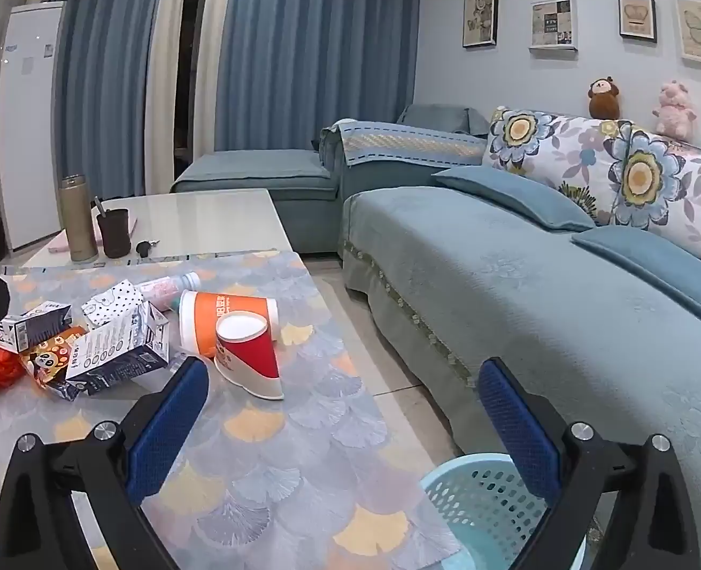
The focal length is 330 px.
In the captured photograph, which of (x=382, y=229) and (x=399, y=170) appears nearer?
(x=382, y=229)

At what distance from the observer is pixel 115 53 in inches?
56.10

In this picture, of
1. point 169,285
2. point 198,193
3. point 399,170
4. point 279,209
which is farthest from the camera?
point 279,209

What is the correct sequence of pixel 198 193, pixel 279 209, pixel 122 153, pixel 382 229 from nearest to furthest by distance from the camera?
pixel 382 229
pixel 198 193
pixel 279 209
pixel 122 153

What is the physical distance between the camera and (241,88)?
1907 millimetres

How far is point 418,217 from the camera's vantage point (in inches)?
34.27

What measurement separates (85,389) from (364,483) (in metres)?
0.298

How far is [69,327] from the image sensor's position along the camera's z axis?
0.340 metres

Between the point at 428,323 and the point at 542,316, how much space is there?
0.330 metres

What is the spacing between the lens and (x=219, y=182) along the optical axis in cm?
121.2

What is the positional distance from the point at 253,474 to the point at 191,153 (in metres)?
2.394

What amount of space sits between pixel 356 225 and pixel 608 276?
0.852 meters

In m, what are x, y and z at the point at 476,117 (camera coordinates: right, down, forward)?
(0.731, -0.956, 1.623)

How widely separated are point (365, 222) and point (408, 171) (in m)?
0.325

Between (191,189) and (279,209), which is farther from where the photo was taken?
(279,209)

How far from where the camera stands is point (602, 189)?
78.7 centimetres

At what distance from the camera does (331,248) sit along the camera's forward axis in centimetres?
153.4

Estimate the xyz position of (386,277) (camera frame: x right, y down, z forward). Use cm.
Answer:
(10.8, -2.1, 97.5)

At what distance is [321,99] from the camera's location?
2125mm

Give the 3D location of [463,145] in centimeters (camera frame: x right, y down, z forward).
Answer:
(50.2, -61.4, 130.7)

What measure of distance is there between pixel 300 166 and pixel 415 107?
3.831ft

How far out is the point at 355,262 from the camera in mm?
1207
